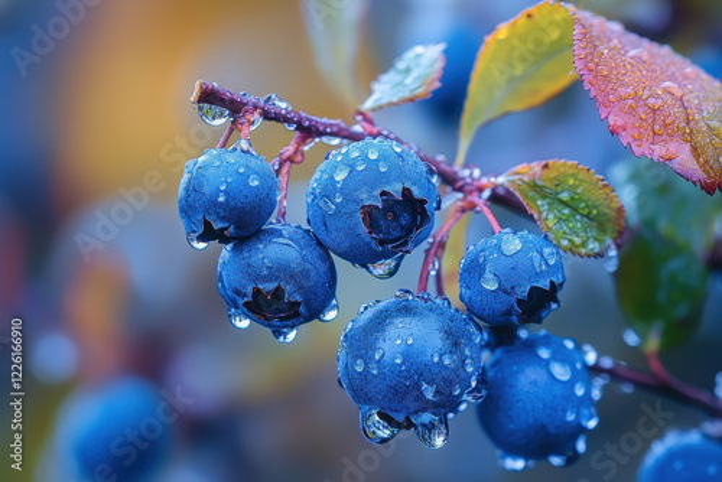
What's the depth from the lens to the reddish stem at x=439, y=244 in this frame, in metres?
0.099
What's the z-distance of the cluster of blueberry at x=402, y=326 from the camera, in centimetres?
8.9
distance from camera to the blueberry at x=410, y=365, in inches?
3.4
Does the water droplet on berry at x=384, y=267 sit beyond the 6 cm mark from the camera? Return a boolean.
True
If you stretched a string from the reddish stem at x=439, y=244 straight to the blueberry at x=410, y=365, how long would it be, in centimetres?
1.7
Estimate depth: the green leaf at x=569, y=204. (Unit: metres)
0.101
